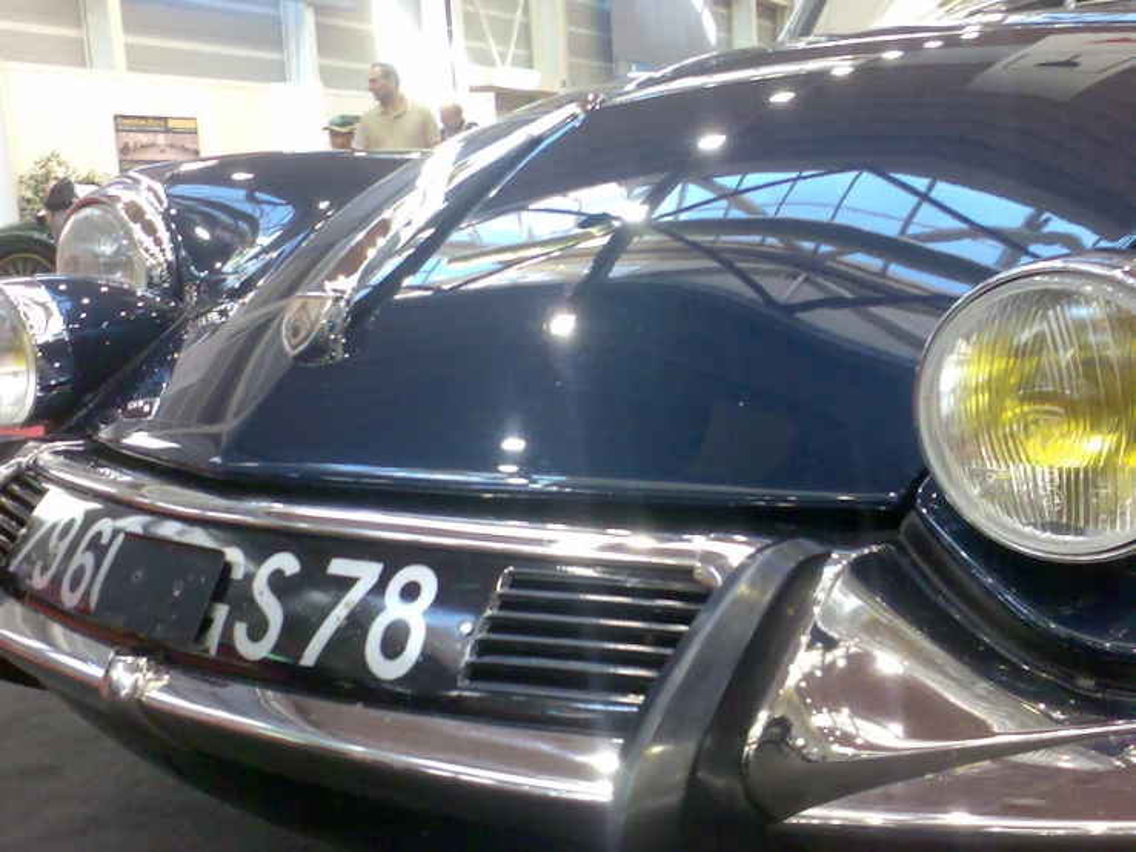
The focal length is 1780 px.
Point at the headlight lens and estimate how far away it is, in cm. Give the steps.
Position in the image: (100, 248)
Edges: (65, 225), (145, 274)
Size in the image = sqrt((145 - 65)^2 + (274 - 225)^2) = 94 px
Actual size ≈ 14.9 cm
Depth = focal length * actual size / size in the image = 1780 * 14.9 / 94 = 282.1 cm
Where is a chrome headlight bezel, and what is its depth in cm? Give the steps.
Position in the image: (140, 226)
Edges: (103, 188), (176, 282)
Size in the image = sqrt((176 - 103)^2 + (282 - 188)^2) = 119 px
Actual size ≈ 18.4 cm
Depth = focal length * actual size / size in the image = 1780 * 18.4 / 119 = 275.2 cm
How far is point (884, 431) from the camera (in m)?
1.87
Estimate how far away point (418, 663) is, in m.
1.83
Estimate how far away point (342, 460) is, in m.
2.03
